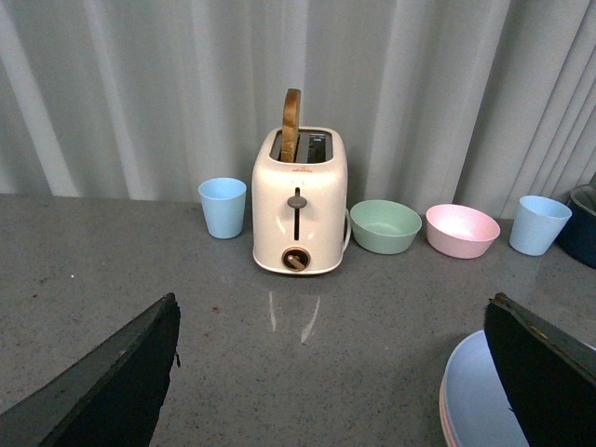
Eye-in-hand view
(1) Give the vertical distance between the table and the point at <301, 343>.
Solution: 0 mm.
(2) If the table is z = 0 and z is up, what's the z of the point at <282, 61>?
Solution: 275 mm.
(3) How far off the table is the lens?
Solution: 352 mm.
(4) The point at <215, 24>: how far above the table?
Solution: 328 mm.
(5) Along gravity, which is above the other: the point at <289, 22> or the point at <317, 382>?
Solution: The point at <289, 22>.
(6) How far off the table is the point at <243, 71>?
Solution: 257 mm.
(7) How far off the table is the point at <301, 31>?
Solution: 321 mm.
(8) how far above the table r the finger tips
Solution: 281 mm.
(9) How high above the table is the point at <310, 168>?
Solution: 174 mm.
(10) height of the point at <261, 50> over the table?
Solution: 290 mm.
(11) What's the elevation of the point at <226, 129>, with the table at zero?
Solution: 161 mm.
